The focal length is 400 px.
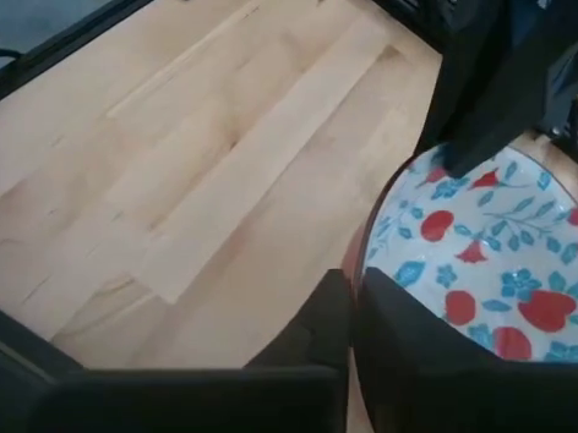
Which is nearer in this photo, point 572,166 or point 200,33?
point 200,33

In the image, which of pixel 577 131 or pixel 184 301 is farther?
pixel 577 131

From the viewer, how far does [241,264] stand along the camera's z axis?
1.016 ft

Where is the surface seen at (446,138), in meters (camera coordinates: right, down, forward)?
(0.050, -0.024, 0.122)

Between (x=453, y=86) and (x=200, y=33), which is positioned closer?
(x=453, y=86)

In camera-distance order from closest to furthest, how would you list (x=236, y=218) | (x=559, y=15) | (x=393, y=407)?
(x=393, y=407)
(x=559, y=15)
(x=236, y=218)

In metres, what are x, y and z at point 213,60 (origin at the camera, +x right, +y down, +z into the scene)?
(-0.069, -0.145, 0.374)

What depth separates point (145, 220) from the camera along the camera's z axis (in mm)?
302

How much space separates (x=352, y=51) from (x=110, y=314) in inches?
13.66

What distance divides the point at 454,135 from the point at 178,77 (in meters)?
0.296

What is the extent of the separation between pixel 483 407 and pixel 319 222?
0.988ft

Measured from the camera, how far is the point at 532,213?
0.482 feet

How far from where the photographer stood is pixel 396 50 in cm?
45.0

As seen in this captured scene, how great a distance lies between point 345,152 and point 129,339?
240 mm

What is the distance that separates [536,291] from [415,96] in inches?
13.09

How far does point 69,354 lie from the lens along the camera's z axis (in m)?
0.258

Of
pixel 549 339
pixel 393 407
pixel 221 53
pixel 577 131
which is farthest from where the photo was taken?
pixel 577 131

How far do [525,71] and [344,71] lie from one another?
1.083 feet

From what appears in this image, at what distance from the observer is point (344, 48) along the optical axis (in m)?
0.429

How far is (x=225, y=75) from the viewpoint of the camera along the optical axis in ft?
1.218

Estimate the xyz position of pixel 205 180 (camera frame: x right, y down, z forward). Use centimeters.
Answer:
(-6.7, -2.9, 32.8)

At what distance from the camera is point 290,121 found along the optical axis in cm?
37.2

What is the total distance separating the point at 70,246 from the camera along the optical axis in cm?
28.2
